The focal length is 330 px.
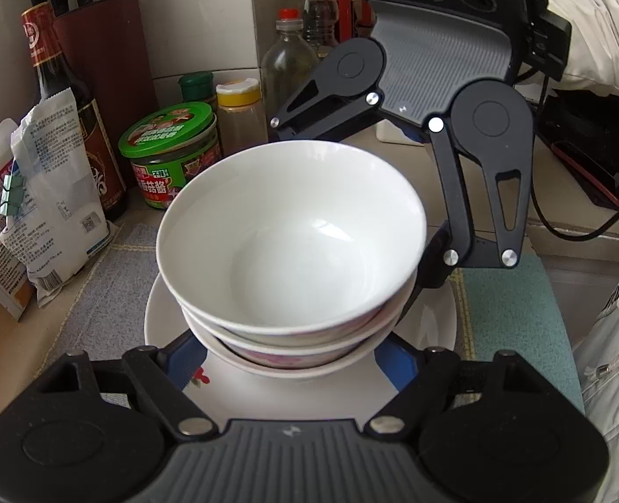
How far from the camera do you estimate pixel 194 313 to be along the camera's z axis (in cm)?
9.7

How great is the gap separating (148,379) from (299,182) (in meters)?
0.116

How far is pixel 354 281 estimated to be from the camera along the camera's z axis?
0.145m

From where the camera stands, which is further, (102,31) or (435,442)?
(102,31)

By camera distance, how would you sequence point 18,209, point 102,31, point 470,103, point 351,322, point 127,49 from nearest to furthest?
1. point 351,322
2. point 470,103
3. point 18,209
4. point 102,31
5. point 127,49

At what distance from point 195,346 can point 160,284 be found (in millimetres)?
82

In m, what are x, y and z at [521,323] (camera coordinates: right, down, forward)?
(0.165, 0.055, 0.210)

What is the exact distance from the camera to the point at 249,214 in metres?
0.160

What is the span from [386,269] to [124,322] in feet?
0.645

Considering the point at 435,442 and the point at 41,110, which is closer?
the point at 435,442

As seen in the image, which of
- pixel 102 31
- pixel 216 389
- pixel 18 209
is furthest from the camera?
pixel 102 31

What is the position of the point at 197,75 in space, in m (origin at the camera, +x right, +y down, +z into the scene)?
(-0.122, -0.196, 0.310)

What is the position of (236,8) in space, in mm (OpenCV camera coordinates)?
(-77, -269, 281)

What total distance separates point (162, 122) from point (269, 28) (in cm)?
17.4

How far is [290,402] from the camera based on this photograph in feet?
0.531

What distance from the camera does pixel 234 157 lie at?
0.500 ft

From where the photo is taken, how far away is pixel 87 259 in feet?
0.819

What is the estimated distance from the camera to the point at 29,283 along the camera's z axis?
218 millimetres

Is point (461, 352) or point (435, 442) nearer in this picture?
point (435, 442)

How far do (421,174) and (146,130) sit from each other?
0.302 meters

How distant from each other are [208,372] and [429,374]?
0.129 m

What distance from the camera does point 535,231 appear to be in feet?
1.014

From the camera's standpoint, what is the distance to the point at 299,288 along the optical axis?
147mm
